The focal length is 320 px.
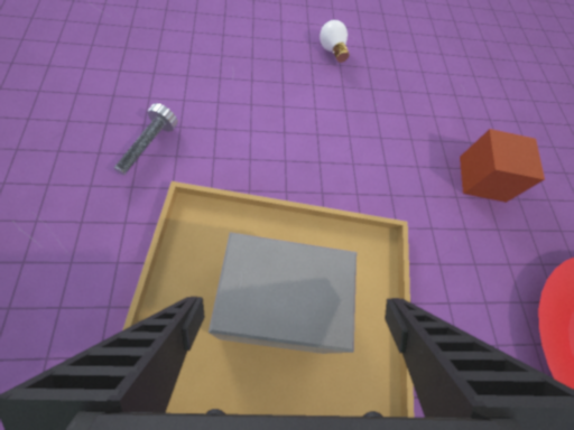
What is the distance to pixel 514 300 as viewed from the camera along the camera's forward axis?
0.824 ft

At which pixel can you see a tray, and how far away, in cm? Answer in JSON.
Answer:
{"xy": [271, 370], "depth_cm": 20.8}

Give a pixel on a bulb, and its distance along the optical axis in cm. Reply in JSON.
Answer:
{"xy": [335, 39], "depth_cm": 32.0}

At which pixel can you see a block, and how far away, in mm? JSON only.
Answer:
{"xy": [286, 296], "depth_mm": 157}

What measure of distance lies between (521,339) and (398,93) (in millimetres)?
246

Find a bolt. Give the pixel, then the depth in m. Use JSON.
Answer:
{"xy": [158, 122], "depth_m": 0.261}

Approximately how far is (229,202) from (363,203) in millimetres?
113

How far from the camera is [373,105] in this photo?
318mm

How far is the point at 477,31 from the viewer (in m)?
0.388

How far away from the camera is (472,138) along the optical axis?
0.316 m

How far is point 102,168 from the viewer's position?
25.5 centimetres

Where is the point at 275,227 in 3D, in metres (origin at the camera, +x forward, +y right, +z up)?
(0.249, -0.009, -0.010)

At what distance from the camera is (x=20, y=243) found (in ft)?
0.736

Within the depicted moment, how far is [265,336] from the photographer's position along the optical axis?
0.148m

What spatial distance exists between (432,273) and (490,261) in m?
0.055

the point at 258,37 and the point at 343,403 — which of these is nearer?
the point at 343,403

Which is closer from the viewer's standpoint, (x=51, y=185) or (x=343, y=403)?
(x=343, y=403)

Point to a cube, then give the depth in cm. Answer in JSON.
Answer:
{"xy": [500, 166], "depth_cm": 25.2}

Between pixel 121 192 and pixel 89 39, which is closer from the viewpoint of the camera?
pixel 121 192

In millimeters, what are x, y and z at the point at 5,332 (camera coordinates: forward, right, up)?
(201, -179, -74)

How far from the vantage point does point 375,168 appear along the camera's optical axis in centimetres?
28.7

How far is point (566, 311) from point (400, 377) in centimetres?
14.6
